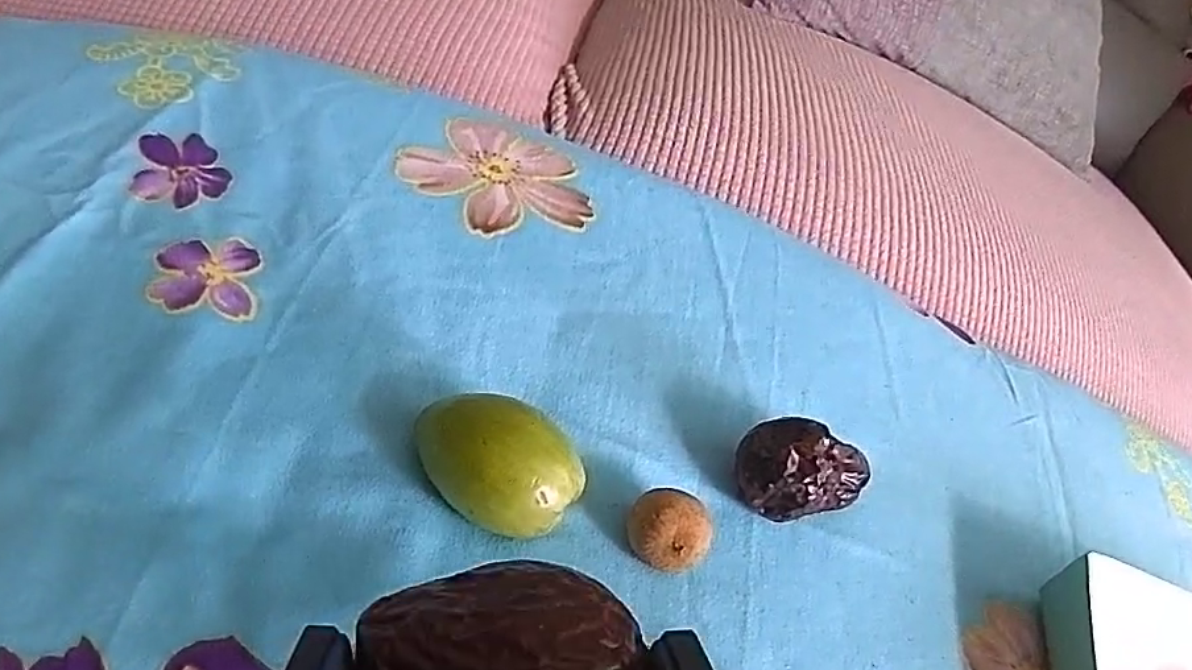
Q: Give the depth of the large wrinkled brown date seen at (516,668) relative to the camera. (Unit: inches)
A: 4.4 in
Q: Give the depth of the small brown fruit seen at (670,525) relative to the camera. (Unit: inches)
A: 9.4 in
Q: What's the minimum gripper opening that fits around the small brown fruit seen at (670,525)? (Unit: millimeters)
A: 26 mm
